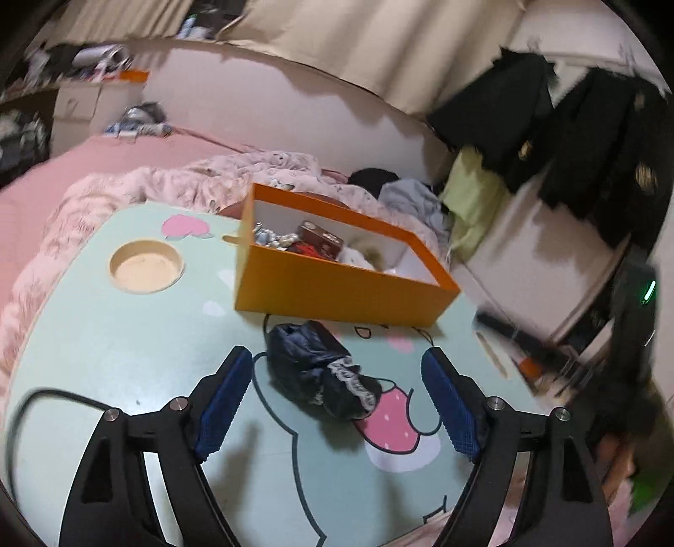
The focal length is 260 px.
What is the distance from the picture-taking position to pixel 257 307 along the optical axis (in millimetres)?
217

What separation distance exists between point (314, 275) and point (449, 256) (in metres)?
1.05

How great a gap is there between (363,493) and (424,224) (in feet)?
4.08

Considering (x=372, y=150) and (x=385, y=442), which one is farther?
(x=372, y=150)

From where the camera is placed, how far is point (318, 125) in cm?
119.6

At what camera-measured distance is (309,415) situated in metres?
0.17

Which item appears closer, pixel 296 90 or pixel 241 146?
pixel 296 90

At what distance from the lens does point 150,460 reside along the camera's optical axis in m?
0.09

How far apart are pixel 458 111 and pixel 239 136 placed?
1.14 metres

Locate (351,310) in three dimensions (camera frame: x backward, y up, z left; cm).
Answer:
(-25.0, -2.8, -1.5)

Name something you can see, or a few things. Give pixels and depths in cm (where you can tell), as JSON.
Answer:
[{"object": "pale green cartoon-print table", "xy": [127, 357], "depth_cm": 13.1}, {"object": "black cable", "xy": [53, 392]}, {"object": "rumpled blanket", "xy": [169, 181], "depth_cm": 52.8}, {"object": "orange box", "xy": [337, 290], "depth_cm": 22.4}]

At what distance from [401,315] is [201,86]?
148.9 cm

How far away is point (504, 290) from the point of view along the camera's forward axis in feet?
2.80

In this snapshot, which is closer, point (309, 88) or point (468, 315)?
point (468, 315)

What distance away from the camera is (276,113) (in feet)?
3.69

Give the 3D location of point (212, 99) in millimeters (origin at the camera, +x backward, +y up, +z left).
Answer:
(-1008, 966, 655)

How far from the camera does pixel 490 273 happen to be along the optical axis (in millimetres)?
934

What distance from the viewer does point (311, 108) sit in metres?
1.13
